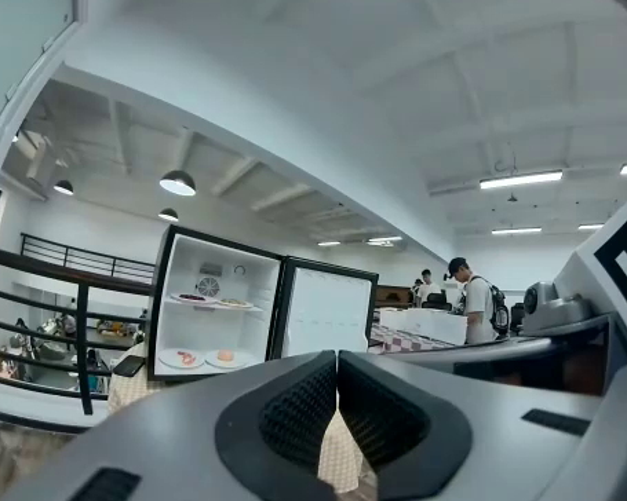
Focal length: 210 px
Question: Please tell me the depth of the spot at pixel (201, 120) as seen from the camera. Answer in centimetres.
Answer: About 129.5 cm.

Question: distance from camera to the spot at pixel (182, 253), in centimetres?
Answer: About 74.1 cm.

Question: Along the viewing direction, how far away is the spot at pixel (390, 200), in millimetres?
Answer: About 2909 mm.

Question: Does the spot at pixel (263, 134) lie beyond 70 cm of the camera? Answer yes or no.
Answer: Yes.

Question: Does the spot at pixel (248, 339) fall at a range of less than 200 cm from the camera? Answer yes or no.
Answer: Yes.

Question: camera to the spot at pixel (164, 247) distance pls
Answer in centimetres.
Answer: About 53.7 cm.

